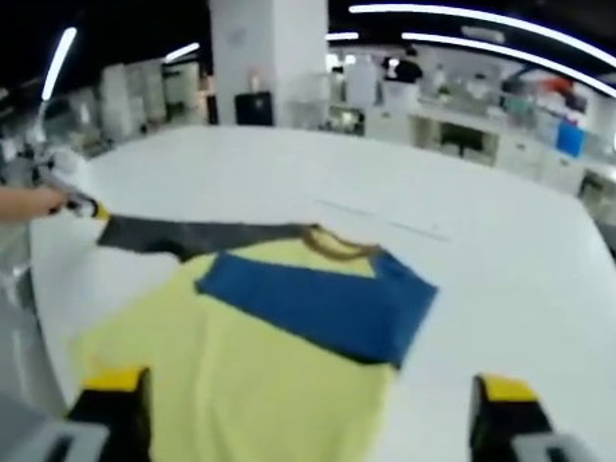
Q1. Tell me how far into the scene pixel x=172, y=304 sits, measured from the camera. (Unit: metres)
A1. 0.337 m

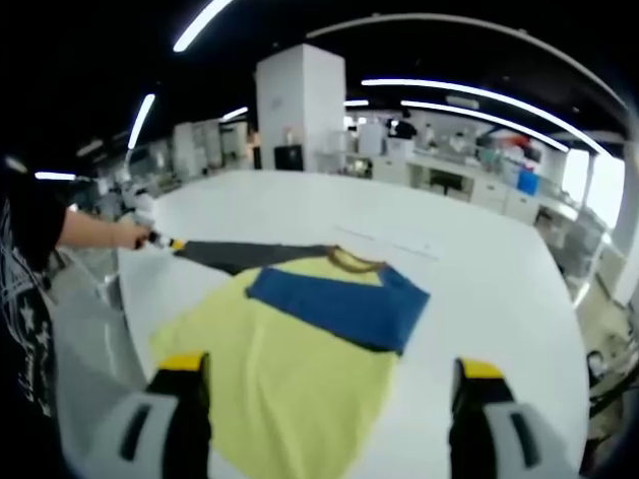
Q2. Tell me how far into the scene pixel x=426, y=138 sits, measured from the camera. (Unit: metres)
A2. 4.706 m

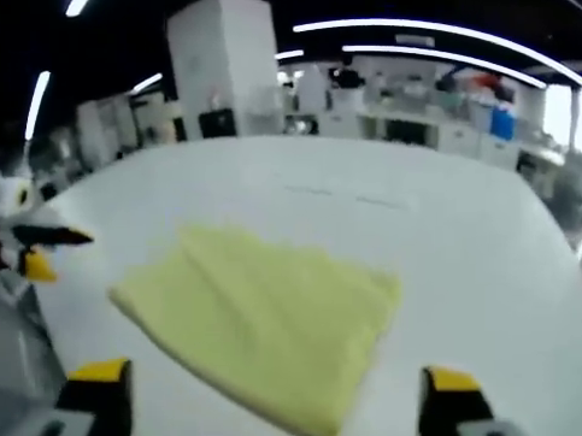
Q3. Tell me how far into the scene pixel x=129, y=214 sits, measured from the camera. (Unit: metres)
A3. 0.572 m

